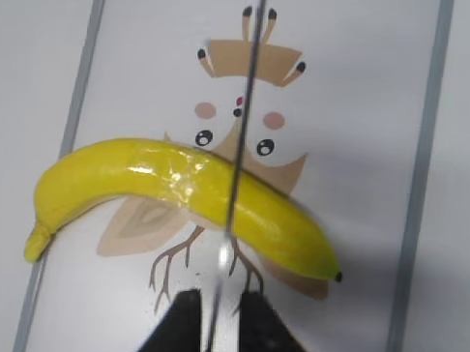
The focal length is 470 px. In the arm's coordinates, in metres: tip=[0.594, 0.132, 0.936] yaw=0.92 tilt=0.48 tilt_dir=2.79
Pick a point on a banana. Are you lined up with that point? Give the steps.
Banana: pixel (144, 173)
Spot straight below the gripper: (258, 287)
Error right in the picture ≈ -0.059 m
Error up in the picture ≈ 0.062 m
Picture right, in the arm's axes = (cos(yaw), sin(yaw)) = (cos(0.92), sin(0.92)) = (0.606, 0.796)
Picture up, in the arm's axes = (-sin(yaw), cos(yaw)) = (-0.796, 0.606)
Move = error right × picture right + error up × picture up = -0.059 × (0.606, 0.796) + 0.062 × (-0.796, 0.606) = (-0.085, -0.009) m
New position = tip + move = (0.594, 0.132) + (-0.085, -0.009) = (0.509, 0.123) m
Length of the move = √((-0.085)² + (-0.009)²) = 0.085 m
Lined up (within 0.02 m)? 0.085 ≥ 0.02, so no
